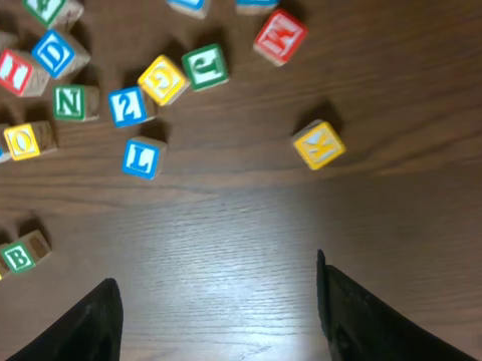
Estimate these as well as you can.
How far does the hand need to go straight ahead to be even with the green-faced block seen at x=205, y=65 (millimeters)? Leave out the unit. 207
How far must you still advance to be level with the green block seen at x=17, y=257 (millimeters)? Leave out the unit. 198
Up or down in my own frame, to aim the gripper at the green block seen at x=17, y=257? down
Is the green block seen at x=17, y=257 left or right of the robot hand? left
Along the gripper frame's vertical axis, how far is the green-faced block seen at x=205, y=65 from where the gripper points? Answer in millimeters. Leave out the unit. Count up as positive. +45
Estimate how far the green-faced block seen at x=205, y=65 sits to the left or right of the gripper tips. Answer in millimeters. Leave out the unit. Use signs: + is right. -5
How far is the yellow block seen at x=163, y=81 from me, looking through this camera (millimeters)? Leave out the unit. 272
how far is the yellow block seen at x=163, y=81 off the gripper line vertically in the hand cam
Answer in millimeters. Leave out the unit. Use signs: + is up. +32
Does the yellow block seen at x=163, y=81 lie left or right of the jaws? left
